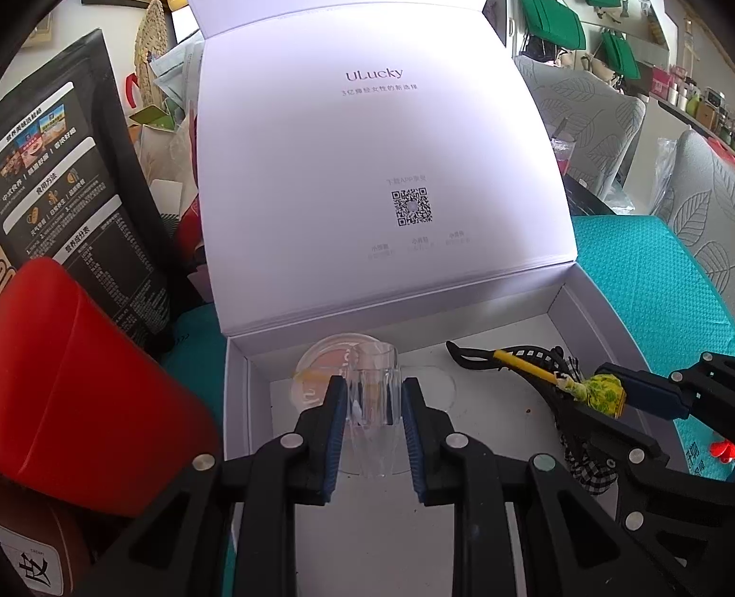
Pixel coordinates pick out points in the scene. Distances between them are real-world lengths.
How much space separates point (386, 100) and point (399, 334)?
0.139m

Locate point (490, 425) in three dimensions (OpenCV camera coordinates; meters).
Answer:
(0.073, 0.075, 0.150)

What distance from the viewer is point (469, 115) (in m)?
0.143

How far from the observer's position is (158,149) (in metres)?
0.191

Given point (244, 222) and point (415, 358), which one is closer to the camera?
point (244, 222)

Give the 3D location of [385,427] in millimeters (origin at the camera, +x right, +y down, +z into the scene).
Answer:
(7, 52, 109)

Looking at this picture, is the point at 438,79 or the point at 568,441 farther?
the point at 438,79

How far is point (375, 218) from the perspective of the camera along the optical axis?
0.469 ft

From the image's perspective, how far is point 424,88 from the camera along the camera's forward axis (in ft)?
0.459

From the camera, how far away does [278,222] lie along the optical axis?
0.139m

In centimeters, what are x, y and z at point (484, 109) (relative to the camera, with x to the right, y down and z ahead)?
(7.2, -11.8, 14.3)

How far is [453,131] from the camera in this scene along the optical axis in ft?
0.469

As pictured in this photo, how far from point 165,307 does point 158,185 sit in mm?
97

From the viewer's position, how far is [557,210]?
0.499ft

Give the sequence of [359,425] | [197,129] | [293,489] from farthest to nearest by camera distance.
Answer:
[197,129]
[359,425]
[293,489]

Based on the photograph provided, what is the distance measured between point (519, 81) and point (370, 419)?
0.233 meters

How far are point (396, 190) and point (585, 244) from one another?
0.749ft

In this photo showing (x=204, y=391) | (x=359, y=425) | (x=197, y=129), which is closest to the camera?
(x=359, y=425)

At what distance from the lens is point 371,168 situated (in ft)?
0.463

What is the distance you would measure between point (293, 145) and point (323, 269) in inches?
2.74

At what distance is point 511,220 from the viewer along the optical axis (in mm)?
150

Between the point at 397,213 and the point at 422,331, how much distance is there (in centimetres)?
7.2

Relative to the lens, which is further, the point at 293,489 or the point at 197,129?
the point at 197,129
